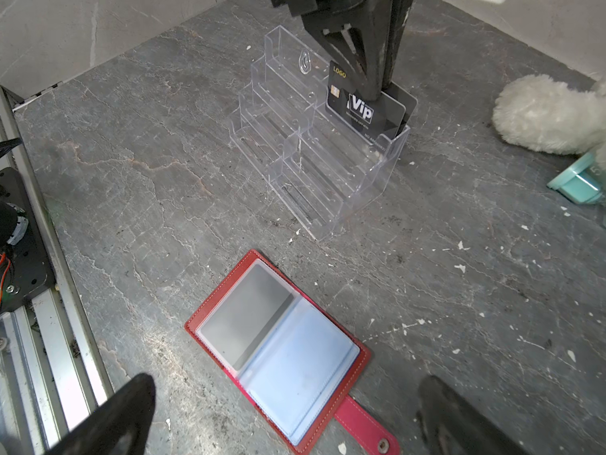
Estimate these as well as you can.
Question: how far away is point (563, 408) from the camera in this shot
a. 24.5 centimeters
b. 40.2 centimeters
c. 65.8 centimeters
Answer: a.

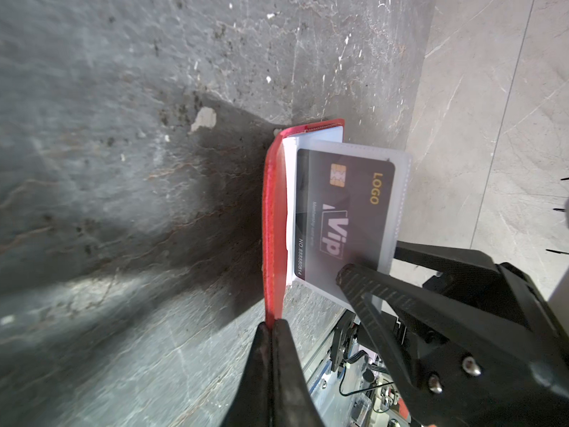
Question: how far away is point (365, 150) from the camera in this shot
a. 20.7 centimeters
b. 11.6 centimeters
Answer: b.

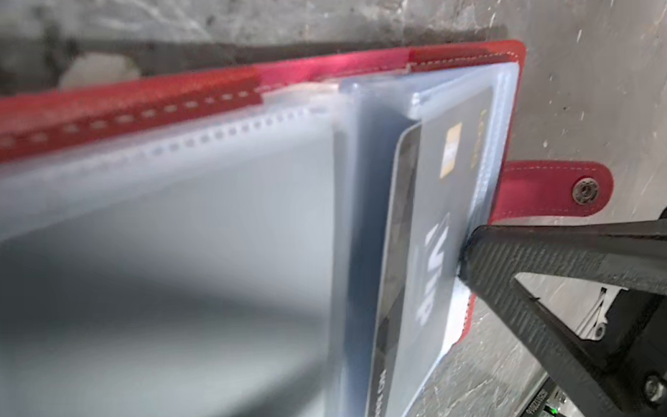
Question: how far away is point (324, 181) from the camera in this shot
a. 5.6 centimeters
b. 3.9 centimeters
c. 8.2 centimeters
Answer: c.

